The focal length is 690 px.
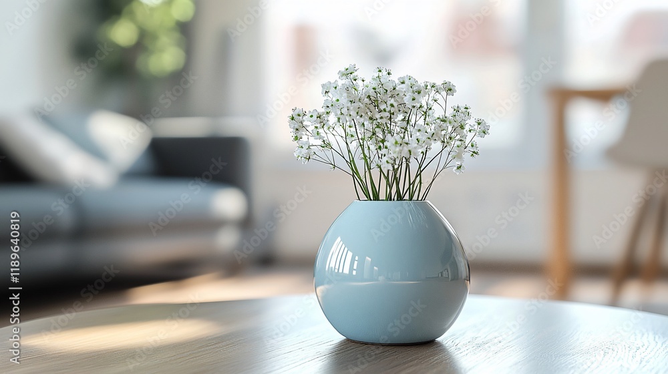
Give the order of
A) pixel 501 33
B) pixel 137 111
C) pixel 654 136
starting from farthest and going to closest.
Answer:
pixel 137 111, pixel 501 33, pixel 654 136

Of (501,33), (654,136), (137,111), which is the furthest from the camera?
(137,111)

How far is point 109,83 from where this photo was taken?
3.36 meters

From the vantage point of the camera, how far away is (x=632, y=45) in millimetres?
2627

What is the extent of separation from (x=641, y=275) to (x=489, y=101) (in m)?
0.90

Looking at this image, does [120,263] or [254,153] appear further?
[254,153]

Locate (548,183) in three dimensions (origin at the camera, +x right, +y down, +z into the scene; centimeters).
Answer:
(85, -1, 272)

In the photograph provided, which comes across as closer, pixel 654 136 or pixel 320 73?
pixel 654 136

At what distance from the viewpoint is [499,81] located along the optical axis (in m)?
2.85

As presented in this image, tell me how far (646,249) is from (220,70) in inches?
80.7

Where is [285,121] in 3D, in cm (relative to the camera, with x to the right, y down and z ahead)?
(-23, -31, 326)

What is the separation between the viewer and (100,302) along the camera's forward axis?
253cm

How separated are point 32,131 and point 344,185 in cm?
129

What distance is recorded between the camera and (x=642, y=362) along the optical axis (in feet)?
2.21

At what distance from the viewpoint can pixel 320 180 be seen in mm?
3094

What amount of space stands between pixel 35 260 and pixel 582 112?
2001 mm

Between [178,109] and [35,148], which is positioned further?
[178,109]

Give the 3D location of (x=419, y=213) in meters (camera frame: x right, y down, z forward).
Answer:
(0.10, 0.03, 0.79)

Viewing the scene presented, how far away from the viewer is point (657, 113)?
2377 mm

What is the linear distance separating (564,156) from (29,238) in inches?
74.2

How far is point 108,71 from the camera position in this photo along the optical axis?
3.35 m

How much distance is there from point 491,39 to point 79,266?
184cm

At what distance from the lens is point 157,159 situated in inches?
117
